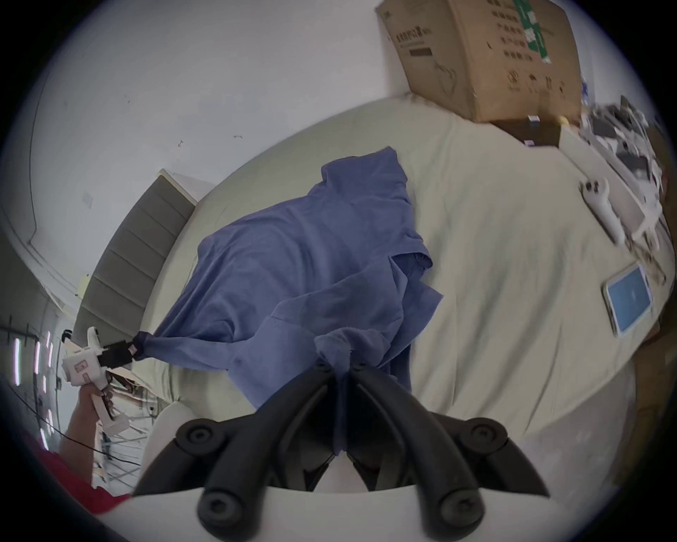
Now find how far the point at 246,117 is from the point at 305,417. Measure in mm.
Straight line: 1225 millimeters.
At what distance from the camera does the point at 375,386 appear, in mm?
Close to 73 millimeters.
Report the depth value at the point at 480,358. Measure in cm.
Roughly 15.5 centimeters from the viewpoint.
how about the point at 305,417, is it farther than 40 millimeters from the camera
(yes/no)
yes
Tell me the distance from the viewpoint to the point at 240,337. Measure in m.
Around 0.272 meters.
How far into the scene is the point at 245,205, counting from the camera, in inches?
22.7 inches.
